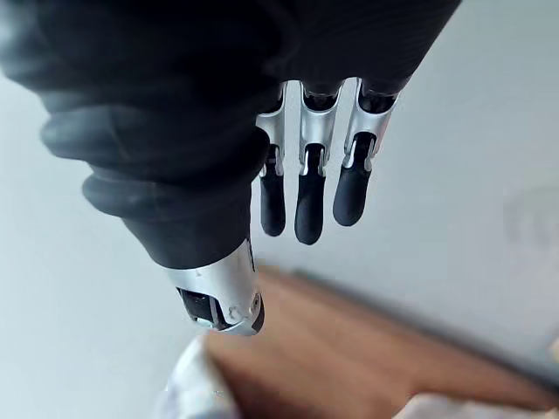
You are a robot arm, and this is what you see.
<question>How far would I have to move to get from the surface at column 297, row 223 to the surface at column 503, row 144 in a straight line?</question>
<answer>32.9 cm</answer>
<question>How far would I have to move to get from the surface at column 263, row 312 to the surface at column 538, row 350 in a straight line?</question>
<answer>42.8 cm</answer>
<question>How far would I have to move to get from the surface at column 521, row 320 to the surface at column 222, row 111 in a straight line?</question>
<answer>46.9 cm</answer>
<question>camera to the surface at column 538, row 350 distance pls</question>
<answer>33.1 cm</answer>
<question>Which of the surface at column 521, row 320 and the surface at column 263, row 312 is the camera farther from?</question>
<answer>the surface at column 521, row 320</answer>
